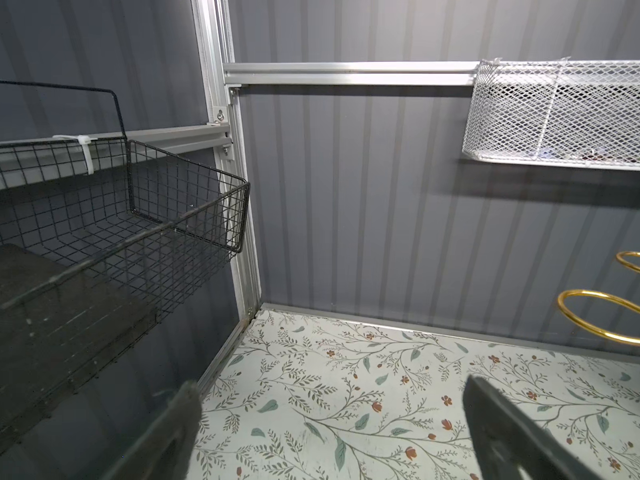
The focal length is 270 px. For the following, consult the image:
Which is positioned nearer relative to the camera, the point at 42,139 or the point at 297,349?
the point at 42,139

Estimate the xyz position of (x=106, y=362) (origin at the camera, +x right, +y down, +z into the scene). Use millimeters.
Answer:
(-139, 75, 183)

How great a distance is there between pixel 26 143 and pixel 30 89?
56mm

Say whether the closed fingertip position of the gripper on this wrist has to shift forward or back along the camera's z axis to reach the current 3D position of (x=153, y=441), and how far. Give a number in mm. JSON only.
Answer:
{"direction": "back", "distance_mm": 21}

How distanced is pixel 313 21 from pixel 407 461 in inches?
25.02

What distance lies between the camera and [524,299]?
531 mm

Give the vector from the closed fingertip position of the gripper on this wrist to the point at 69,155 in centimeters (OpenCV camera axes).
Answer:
(-24.2, -12.7, 17.4)

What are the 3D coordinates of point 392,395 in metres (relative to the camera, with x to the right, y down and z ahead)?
(0.123, 0.244, 0.445)

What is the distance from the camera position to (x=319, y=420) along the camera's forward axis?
16.28 inches

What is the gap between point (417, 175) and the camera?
0.492 m

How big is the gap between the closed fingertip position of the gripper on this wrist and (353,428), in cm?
37.8

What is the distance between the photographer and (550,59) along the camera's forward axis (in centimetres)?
38.0

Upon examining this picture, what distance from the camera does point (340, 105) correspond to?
479mm

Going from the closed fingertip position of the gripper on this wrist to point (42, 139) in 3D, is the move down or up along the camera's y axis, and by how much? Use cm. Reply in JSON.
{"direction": "up", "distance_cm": 13.9}

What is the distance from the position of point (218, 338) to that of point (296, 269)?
0.217m

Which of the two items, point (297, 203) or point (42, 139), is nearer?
point (42, 139)

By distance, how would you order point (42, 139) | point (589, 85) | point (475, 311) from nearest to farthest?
point (42, 139) → point (589, 85) → point (475, 311)

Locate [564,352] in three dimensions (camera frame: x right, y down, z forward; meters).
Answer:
(0.486, 0.209, 0.508)

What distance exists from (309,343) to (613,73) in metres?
0.578

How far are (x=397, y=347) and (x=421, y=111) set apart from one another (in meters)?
0.415

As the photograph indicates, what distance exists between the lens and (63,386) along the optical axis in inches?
6.40

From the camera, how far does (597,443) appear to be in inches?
14.41

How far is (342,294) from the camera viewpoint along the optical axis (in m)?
0.637

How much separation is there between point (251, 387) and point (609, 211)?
2.219 ft

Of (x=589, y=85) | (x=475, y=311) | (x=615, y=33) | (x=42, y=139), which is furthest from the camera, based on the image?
(x=475, y=311)

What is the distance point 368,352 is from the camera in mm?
525

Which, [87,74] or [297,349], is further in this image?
[297,349]
